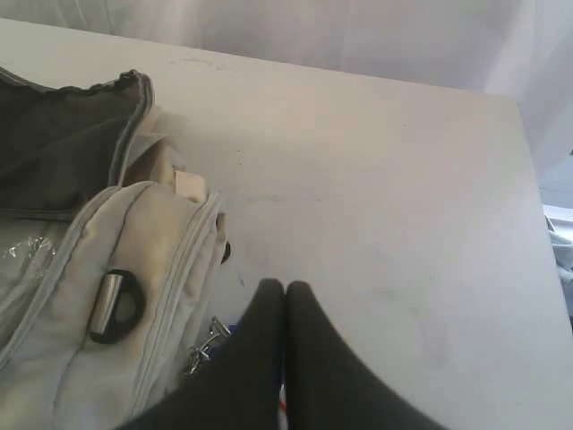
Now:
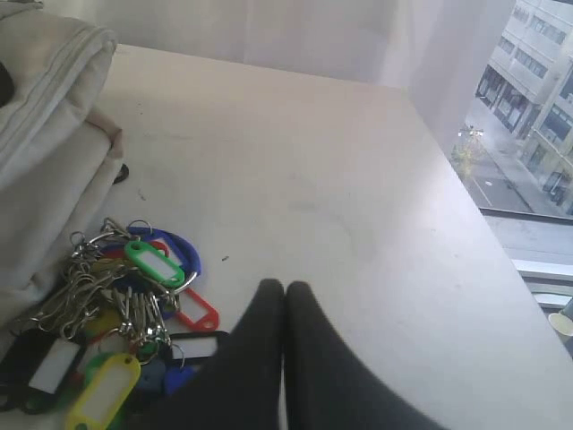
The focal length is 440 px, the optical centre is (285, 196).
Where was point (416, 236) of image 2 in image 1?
[490, 337]
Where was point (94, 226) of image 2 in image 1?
[204, 319]
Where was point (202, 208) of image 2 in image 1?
hidden
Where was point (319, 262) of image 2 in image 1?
[390, 369]
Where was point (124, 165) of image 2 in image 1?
[227, 244]
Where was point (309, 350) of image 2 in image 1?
on the gripper
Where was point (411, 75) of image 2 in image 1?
[531, 71]
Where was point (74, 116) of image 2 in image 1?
[189, 306]
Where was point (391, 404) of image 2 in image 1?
on the gripper
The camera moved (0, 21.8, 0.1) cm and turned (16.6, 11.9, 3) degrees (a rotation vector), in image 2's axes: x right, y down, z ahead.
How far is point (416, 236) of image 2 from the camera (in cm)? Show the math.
Match in image 1: (490, 337)
Lens distortion: small
Without the rotation = (490, 337) rotated by (-16.6, -11.9, -3) degrees = (418, 468)
Disparity in y = 468 - 236 = 232 px
Pixels from centre = 468 - 196 = 272 px
Depth = (focal length · move down - pixels from centre · move ahead) / disparity = (440 · 21.8 - 272 · 0.1) / 232 = (9592 - 27.2) / 232 = 9564.8 / 232 = 41.2 cm
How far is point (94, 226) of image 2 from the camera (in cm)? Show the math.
Match in image 1: (204, 319)
Lens distortion: small
Without the rotation = (204, 319) rotated by (-16.6, -11.9, -3) degrees = (96, 496)
Disparity in y = 496 - 226 = 270 px
Pixels from centre = 496 - 196 = 300 px
Depth = (focal length · move down - pixels from centre · move ahead) / disparity = (440 · 21.8 - 300 · 0.1) / 270 = (9592 - 30) / 270 = 9562 / 270 = 35.4 cm
